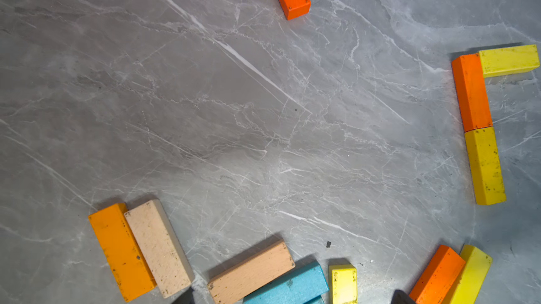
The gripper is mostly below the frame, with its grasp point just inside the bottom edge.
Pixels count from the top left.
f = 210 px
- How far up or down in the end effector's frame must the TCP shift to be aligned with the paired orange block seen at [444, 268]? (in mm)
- In the gripper's own frame, the vertical correction needed to align with the paired orange block seen at [444, 268] is 112 mm down.
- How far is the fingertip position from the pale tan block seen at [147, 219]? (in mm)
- Distance is 185 mm.
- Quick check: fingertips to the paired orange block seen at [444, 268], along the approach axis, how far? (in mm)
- It's 120 mm.
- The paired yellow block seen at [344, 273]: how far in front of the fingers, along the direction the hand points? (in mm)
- Approx. 104 mm.
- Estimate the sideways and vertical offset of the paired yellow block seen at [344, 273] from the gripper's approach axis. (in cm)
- Shift 5.5 cm to the right and 10.1 cm down.
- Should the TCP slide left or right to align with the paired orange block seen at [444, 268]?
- Should be right.
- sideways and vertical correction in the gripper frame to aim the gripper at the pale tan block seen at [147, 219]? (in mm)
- The in-plane displacement from the gripper axis to the pale tan block seen at [147, 219] amounts to 145 mm to the left and 36 mm down.
